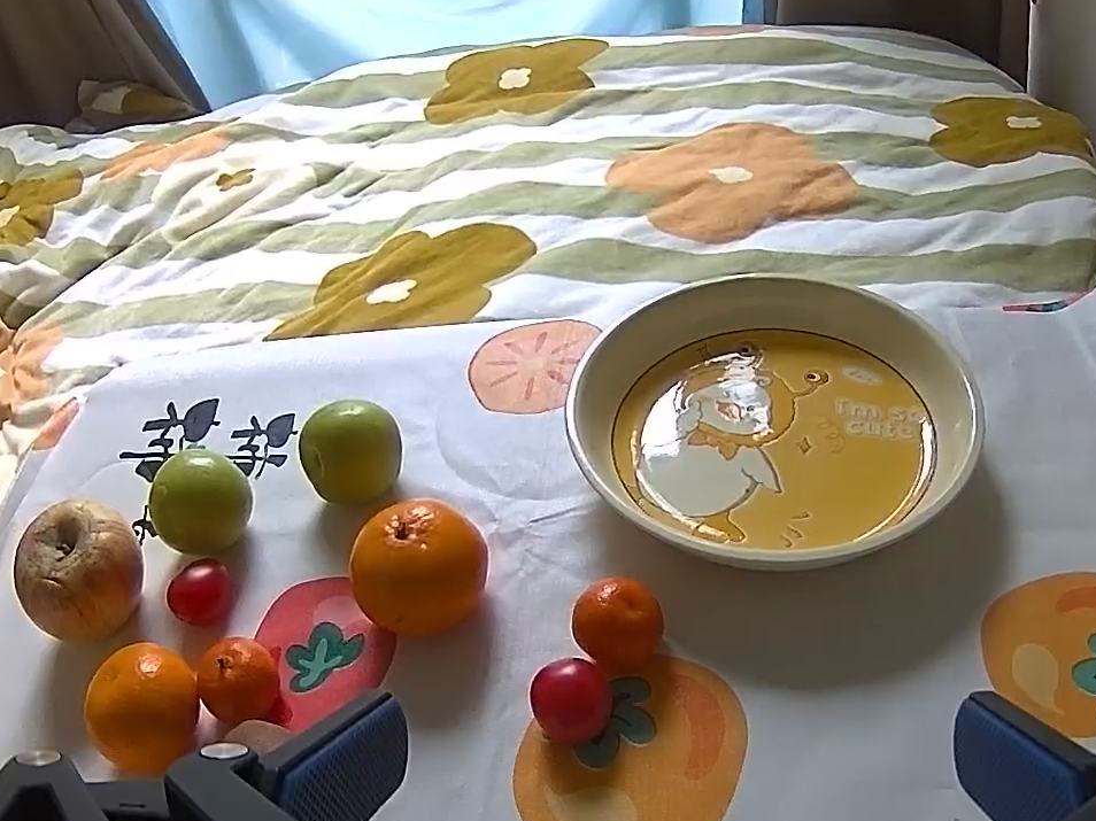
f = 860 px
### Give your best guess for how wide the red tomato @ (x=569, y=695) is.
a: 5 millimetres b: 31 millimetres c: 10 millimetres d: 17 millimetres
b

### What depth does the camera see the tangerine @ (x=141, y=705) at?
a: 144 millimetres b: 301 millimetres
b

